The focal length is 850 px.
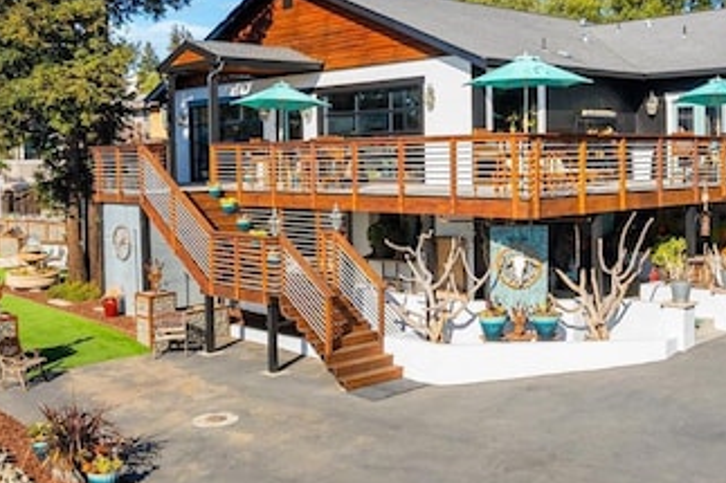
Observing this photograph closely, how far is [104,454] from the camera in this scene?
11505 mm

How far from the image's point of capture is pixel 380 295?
1596cm

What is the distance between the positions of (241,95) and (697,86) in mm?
12272

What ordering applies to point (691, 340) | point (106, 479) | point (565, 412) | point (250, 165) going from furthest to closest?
point (250, 165) → point (691, 340) → point (565, 412) → point (106, 479)

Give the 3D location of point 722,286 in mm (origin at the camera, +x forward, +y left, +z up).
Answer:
(18307, -7894, -982)

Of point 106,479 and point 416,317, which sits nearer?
point 106,479

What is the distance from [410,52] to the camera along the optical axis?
64.4 ft

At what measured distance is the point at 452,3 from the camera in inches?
965

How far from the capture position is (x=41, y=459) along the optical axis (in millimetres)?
12459

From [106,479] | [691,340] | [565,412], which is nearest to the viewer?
[106,479]

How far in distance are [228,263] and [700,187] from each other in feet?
33.5

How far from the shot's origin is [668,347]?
15952 millimetres

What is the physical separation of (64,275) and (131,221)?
7.30m

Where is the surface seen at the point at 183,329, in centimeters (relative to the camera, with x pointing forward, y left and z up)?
(1836, 379, -184)

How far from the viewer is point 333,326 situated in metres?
15.5

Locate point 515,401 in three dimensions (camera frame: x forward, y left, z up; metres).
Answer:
(14.08, -2.54, -2.62)

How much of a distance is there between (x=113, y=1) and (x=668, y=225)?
16.3 meters

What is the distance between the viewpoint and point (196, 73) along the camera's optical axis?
79.0ft

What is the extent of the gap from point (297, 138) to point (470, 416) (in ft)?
38.6

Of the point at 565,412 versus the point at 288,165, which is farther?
the point at 288,165

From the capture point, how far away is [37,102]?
22079 millimetres

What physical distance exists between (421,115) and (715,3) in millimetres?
36331
